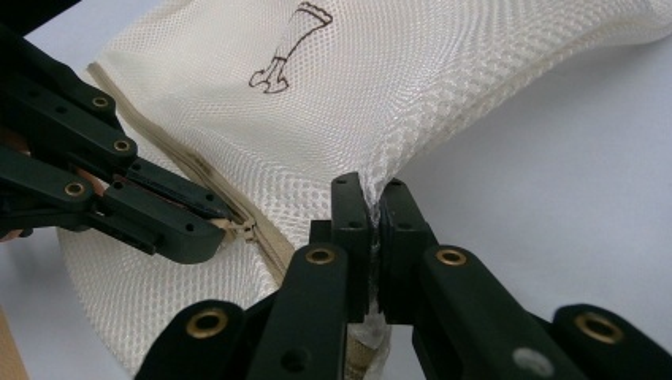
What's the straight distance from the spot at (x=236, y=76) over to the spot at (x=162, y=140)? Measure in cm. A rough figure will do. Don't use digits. Seven centimetres
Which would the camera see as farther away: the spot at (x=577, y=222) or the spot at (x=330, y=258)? The spot at (x=577, y=222)
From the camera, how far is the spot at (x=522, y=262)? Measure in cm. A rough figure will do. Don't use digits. Fifteen centimetres
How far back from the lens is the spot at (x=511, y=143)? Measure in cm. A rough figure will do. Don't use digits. Eighteen centimetres
